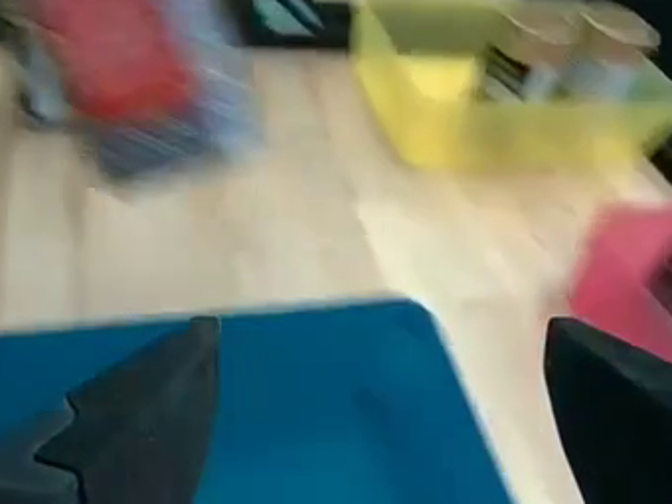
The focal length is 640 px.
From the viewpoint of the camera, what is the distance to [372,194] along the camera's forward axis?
1.601 ft

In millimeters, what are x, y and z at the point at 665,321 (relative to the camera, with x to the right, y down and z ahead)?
(184, 39, 365)

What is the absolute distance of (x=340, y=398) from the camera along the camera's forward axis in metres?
0.362

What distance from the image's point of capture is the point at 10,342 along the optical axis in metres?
0.276

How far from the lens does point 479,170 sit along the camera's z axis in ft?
1.751

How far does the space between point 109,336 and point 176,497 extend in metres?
0.221

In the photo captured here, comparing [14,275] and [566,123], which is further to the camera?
[566,123]

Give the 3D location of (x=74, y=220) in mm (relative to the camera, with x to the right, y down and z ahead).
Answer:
(-171, -21, 414)

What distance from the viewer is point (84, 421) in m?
0.067

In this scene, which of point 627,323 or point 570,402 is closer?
point 570,402

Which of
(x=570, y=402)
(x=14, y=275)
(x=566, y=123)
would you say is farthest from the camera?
(x=566, y=123)

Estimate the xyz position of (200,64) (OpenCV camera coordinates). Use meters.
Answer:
(-0.035, -0.048, 0.162)

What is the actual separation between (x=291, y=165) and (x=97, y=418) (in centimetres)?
43.4

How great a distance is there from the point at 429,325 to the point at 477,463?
6.9cm

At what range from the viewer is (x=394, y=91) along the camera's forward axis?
517 millimetres

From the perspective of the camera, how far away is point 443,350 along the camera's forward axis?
0.316 meters

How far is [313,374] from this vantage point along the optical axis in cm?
35.6

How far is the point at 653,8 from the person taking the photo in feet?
4.556

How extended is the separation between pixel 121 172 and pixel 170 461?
10.4 cm

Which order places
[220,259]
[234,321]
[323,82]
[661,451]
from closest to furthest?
[661,451] → [234,321] → [220,259] → [323,82]

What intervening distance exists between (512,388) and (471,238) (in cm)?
12.5

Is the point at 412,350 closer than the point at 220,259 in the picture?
Yes

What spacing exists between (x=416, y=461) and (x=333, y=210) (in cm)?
19.3
